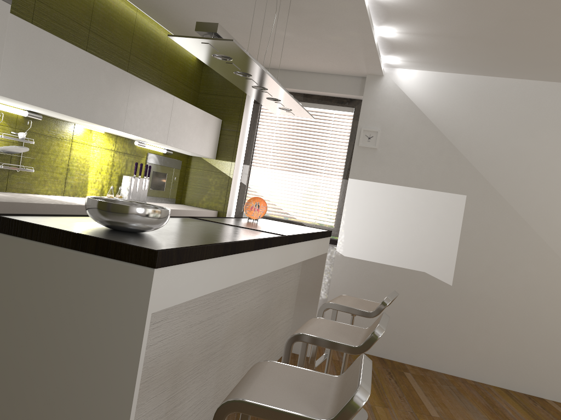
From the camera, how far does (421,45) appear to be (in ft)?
12.9

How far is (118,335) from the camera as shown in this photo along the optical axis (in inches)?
58.1

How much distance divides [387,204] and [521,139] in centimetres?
131

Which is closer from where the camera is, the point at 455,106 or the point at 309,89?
the point at 455,106

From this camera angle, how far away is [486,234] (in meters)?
4.40

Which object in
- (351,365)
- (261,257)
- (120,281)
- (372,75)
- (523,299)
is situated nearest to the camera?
(120,281)

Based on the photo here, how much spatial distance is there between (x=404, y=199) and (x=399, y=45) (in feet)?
4.61

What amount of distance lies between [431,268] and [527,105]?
169 cm

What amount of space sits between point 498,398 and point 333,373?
140 centimetres

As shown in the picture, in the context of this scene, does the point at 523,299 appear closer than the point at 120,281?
No

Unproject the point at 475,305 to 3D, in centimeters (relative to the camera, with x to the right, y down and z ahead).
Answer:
(177, 87, 441)

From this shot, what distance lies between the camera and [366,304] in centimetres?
323

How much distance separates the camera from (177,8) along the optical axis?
12.4ft

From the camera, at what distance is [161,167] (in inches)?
190

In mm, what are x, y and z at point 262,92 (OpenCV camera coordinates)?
(-115, -742, 3055)

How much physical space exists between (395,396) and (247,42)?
322 cm

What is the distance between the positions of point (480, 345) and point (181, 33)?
3921mm

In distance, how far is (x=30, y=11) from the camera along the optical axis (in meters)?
3.05

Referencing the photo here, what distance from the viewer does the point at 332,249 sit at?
16.1ft

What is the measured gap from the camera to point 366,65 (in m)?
4.44

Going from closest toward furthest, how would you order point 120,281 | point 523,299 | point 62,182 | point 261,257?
point 120,281 → point 261,257 → point 62,182 → point 523,299

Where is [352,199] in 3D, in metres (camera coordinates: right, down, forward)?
(0.70, -0.10, 4.74)
